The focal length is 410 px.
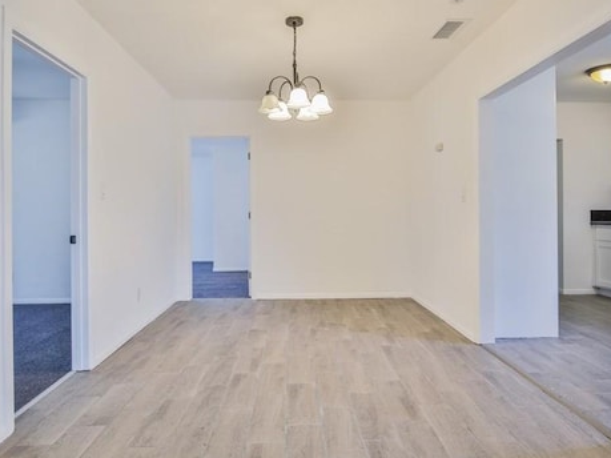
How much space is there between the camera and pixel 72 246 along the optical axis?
2872 mm

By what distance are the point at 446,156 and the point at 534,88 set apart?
94 centimetres

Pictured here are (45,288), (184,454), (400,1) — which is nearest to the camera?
(184,454)

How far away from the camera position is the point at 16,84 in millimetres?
4493

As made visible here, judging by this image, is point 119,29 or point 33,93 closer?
point 119,29

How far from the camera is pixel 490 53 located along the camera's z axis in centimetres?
316

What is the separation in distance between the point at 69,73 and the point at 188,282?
3.03 meters

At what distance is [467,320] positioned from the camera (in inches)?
145

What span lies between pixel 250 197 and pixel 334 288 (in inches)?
62.8

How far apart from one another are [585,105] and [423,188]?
275cm

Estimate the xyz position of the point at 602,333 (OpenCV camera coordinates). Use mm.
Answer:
(2704, 949, 3735)

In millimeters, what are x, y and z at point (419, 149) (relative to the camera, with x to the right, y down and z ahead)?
(1383, -960, 4899)

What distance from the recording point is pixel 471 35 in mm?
3290

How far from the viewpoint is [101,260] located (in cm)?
312

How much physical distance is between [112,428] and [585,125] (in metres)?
6.34

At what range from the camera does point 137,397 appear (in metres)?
2.50

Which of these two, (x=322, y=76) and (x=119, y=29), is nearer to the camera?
(x=119, y=29)

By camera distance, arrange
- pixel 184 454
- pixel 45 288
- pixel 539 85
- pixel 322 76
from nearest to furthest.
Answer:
1. pixel 184 454
2. pixel 539 85
3. pixel 322 76
4. pixel 45 288

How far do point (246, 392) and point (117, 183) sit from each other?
2035mm

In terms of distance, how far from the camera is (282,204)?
5224mm

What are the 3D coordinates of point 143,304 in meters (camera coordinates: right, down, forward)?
(-1.60, 0.74, 4.02)

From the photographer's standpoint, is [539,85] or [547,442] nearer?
[547,442]

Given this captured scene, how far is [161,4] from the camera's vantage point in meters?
2.74
